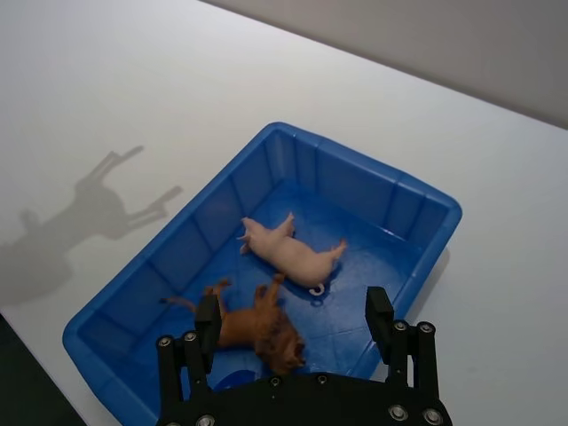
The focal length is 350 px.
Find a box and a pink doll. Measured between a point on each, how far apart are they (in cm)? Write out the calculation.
Box: at (143, 337), depth ≈ 28.9 cm
Pink doll: at (290, 254), depth ≈ 29.8 cm
Offset across the image ≈ 14.1 cm
Depth offset = 29.8 − 28.9 = 0.9 cm
Straight-line distance = √(offset across the image² + depth offset²) = √(14.1² + 0.9²) = 14.1 cm
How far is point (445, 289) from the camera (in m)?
0.293
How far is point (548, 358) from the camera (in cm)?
25.8
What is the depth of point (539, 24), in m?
0.332
